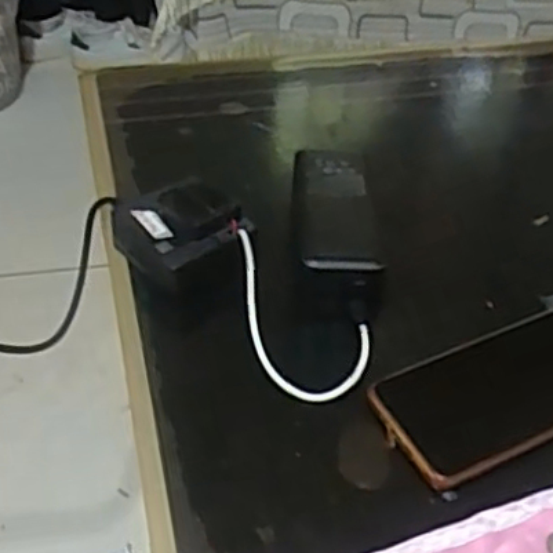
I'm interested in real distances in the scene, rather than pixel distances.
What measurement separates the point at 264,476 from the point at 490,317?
0.188m

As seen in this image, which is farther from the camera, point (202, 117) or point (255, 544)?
point (202, 117)

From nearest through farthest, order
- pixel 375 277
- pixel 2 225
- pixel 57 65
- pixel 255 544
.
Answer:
pixel 255 544 < pixel 375 277 < pixel 2 225 < pixel 57 65

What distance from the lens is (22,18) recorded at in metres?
1.402

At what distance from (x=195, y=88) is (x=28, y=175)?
0.611 meters

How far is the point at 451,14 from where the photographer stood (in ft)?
4.426

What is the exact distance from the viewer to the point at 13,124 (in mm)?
1354

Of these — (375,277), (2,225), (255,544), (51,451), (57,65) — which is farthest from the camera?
(57,65)

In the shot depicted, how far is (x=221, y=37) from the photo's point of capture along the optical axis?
1.250 meters

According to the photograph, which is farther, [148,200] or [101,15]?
[101,15]

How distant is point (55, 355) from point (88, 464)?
0.485ft

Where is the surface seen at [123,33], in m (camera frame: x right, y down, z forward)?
(-0.276, -0.438, 1.447)

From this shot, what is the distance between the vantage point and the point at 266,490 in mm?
445

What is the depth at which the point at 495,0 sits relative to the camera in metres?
1.350

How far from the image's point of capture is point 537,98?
72.6cm

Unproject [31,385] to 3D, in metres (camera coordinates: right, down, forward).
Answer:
(-0.301, 0.132, 1.021)

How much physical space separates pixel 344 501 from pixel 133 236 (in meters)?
0.229

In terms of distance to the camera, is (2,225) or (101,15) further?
(101,15)

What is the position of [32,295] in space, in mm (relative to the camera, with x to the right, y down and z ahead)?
(-331, 25, 1120)

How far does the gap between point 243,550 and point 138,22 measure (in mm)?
1230

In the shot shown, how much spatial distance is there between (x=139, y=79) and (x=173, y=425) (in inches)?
14.82

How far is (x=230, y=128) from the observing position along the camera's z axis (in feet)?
2.221

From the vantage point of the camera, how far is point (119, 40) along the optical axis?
1.447 metres
